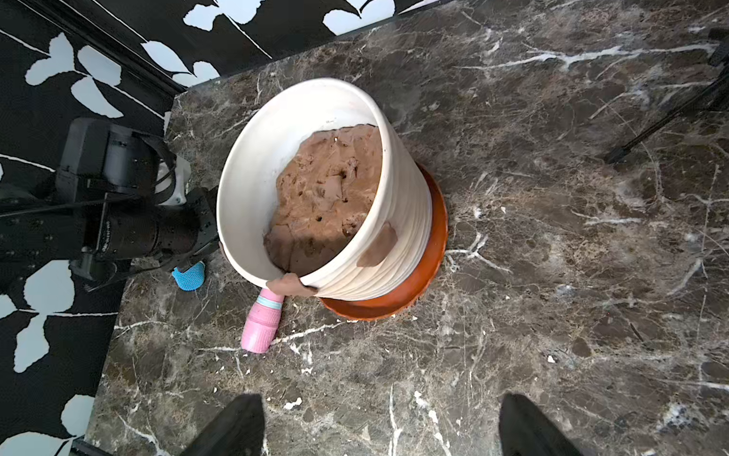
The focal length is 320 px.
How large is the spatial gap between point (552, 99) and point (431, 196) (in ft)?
0.61

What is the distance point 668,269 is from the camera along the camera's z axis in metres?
0.30

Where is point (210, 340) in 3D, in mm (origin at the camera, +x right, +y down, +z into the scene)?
(-254, 172, 544)

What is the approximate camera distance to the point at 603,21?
0.38 metres

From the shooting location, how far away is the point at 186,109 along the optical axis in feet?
2.51

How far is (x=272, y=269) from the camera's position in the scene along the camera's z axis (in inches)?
13.96

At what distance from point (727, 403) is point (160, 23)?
953 mm

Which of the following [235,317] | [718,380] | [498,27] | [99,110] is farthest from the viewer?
[99,110]

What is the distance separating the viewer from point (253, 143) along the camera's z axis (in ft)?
1.22

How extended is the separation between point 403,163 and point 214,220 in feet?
0.83

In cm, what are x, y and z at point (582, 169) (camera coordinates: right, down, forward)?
(24.6, -6.2, 35.2)

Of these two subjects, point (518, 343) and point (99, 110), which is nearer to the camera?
point (518, 343)

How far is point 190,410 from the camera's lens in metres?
0.53

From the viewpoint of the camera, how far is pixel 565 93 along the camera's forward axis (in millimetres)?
380

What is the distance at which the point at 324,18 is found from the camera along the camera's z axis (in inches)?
23.44

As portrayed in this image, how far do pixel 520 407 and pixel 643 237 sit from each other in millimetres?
333

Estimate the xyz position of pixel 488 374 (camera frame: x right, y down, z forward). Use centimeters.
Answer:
(13.5, 14.8, 34.5)

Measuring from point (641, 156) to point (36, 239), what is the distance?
0.56 metres

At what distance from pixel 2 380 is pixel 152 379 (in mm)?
232

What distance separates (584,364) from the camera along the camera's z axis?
0.31m

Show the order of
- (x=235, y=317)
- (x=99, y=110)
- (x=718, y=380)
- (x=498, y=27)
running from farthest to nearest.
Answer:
(x=99, y=110) → (x=235, y=317) → (x=498, y=27) → (x=718, y=380)

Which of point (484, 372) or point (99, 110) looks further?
point (99, 110)

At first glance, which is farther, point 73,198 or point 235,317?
point 235,317
